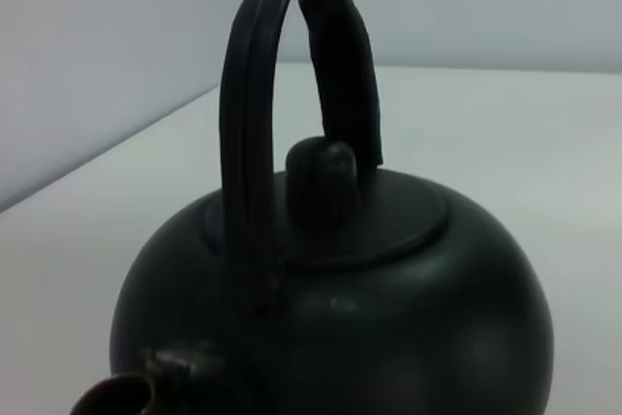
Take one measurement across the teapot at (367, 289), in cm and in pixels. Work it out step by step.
True size ~ 12.0 cm
Edge pixels: (180, 211), (551, 367)
Apparent size = sqrt((551 - 180)**2 + (367 - 211)**2) = 402 px
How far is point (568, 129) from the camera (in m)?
0.594
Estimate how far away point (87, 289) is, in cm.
43.9
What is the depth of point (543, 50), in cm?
73.4
